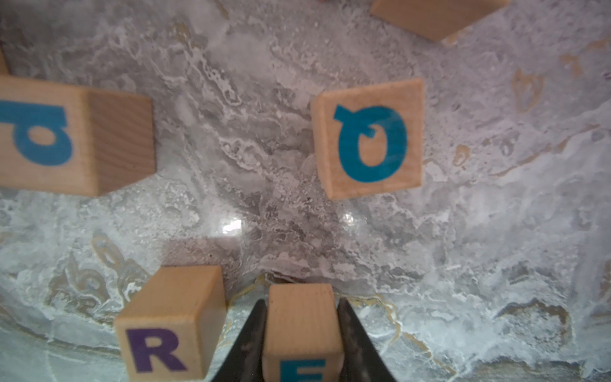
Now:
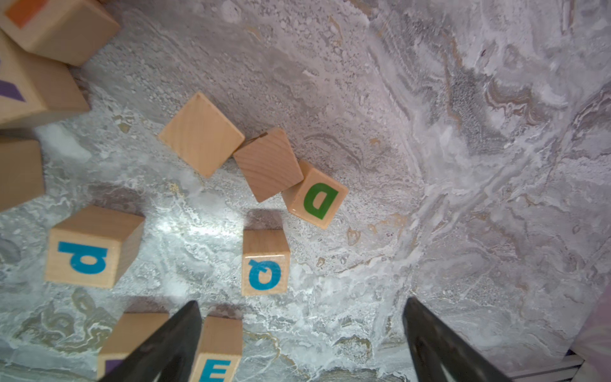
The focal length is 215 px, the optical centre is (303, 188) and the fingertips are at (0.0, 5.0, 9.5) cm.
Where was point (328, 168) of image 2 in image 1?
out of view
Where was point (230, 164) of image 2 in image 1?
out of view
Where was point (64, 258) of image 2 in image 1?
[3, 134]
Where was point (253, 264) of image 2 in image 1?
[344, 117]
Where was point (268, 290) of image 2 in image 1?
[383, 181]
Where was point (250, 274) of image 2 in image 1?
[342, 145]
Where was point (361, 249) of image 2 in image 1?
[545, 117]
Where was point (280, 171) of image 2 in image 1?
out of view
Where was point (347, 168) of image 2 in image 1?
out of view
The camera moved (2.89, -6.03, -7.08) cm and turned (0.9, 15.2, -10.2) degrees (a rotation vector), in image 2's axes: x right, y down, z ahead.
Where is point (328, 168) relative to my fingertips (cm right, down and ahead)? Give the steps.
In image 1: out of view, so can't triangulate
Depth by eye ≈ 16.0 cm
Right of the camera = (x − centre x) × depth / focal length = (328 − 303) × 16.0 / 215 = 1.9 cm
Down from the camera = (y − centre y) × depth / focal length = (168 − 188) × 16.0 / 215 = -1.5 cm
Offset = (right, down, depth) − fingertips = (1.9, -1.5, 16.0) − (0.0, 5.0, 9.5) = (1.9, -6.5, 6.5) cm
If I closed now, would that point be between the fingertips? no
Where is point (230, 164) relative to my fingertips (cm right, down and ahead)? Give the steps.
In image 1: out of view, so can't triangulate
Depth by eye ≈ 14.1 cm
Right of the camera ≈ -4.8 cm
Down from the camera ≈ -1.4 cm
Offset = (right, down, depth) − fingertips = (-4.8, -1.4, 14.1) − (0.0, 5.0, 9.5) = (-4.8, -6.4, 4.6) cm
If I closed now, would that point be between the fingertips? no
